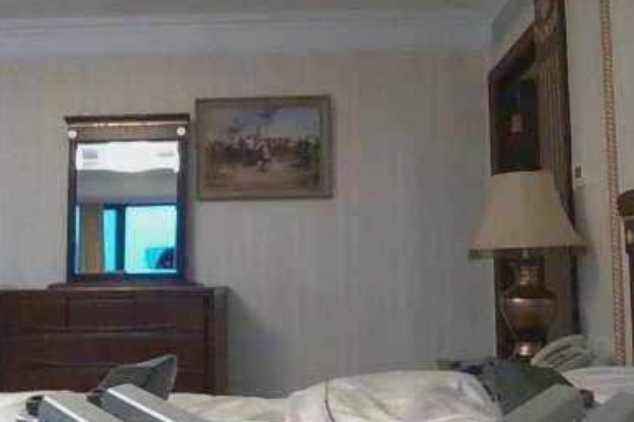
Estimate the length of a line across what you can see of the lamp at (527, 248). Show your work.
Actual size ~ 55.5 cm
Endpoints: (495, 177), (556, 313)
Size in pixels = sqrt((556 - 495)**2 + (313 - 177)**2) = 149 px
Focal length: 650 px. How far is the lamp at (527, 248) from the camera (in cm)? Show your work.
Depth = focal length * actual size / size in pixels = 650 * 55.5 / 149 = 242.1 cm
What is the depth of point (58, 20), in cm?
386.8
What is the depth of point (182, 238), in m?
3.757
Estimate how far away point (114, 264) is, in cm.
375.1
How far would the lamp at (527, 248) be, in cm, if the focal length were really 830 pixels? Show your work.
Depth = focal length * actual size / size in pixels = 830 * 55.5 / 149 = 309.2 cm
